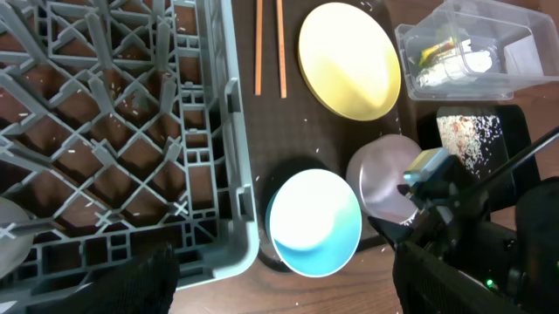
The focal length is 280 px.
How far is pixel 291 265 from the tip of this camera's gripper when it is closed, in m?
0.221

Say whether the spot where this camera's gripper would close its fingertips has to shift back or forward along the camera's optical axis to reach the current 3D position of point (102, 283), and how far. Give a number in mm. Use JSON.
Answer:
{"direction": "back", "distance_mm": 31}

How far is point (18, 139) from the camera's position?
256mm

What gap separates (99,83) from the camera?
0.214 metres

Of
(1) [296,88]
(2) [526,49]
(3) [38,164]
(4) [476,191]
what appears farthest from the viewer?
(2) [526,49]

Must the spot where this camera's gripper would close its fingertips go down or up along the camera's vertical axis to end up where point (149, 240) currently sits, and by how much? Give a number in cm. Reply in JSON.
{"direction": "down", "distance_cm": 4.9}

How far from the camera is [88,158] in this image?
0.277m

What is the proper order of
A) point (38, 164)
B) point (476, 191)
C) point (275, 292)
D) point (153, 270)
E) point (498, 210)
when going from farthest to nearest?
point (498, 210)
point (275, 292)
point (476, 191)
point (38, 164)
point (153, 270)

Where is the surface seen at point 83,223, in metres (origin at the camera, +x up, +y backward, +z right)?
(-0.063, -0.265, -0.187)

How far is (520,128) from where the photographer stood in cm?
59.9

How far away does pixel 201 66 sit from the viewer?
0.326 metres

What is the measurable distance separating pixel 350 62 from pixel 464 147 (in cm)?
27.9

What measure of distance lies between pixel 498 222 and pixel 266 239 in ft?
1.530

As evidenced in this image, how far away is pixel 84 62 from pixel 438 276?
1.108 ft

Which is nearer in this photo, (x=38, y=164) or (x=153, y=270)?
(x=153, y=270)

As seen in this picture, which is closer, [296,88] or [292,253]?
[292,253]

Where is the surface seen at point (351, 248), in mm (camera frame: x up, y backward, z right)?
(-107, -334, 82)

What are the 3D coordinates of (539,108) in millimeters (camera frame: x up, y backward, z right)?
(117, -672, 617)

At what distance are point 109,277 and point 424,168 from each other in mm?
248

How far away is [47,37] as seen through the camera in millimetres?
269

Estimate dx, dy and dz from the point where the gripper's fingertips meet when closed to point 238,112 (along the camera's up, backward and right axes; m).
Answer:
(0.072, -0.152, -0.037)

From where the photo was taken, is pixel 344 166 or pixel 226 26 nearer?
pixel 226 26

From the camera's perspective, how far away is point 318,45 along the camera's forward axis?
41.3 centimetres

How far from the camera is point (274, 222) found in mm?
342

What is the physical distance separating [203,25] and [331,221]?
0.915 ft

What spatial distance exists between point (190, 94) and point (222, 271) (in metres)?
0.194

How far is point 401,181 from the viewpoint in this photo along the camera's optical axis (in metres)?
0.361
